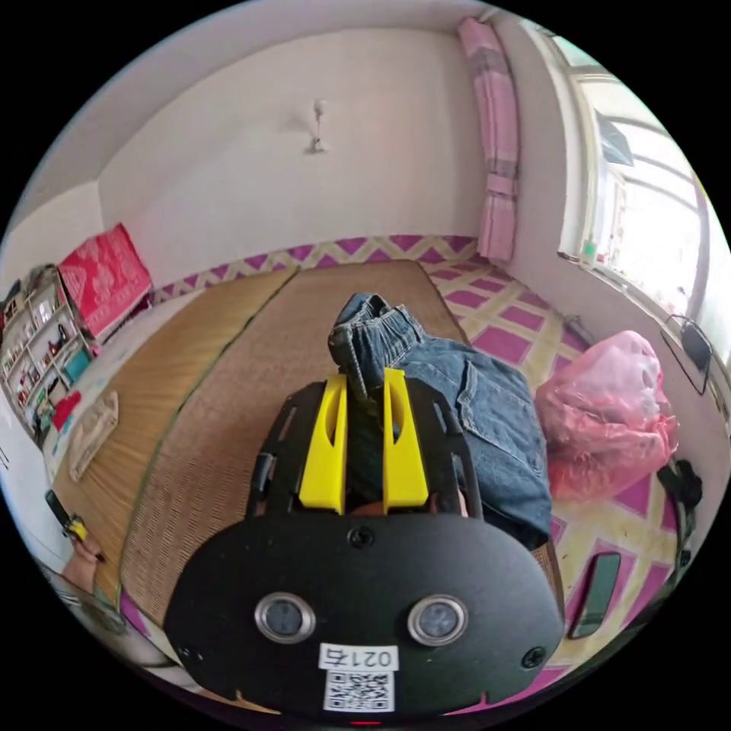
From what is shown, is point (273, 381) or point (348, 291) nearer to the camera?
point (273, 381)

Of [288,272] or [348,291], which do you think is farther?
[288,272]

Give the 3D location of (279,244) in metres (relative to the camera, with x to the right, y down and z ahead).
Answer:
(-0.742, -1.042, 1.520)

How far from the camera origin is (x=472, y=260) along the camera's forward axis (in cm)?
143.6

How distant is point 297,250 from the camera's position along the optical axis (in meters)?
1.547

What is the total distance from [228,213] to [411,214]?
153.2 centimetres

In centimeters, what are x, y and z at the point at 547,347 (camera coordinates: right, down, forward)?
(64.7, -8.5, 61.9)

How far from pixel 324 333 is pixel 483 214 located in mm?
1336

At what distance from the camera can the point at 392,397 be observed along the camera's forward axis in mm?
101

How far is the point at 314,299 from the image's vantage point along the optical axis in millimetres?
1031

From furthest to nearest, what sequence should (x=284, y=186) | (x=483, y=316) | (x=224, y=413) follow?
(x=284, y=186) → (x=483, y=316) → (x=224, y=413)

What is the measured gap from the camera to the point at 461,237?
1.397 meters

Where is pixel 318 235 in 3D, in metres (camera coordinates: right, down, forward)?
(-0.395, -1.062, 1.479)

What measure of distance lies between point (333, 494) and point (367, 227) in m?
1.771

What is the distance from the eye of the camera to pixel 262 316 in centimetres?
96.6

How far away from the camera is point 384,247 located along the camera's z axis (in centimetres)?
150.9

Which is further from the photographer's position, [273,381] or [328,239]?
[328,239]

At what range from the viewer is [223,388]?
60.7 centimetres

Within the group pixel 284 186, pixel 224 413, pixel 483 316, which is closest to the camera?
pixel 224 413

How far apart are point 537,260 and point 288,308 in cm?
137.9

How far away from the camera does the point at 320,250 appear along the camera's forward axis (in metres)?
1.547

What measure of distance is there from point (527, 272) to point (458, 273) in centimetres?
44.0

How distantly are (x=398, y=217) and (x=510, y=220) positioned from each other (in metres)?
0.797
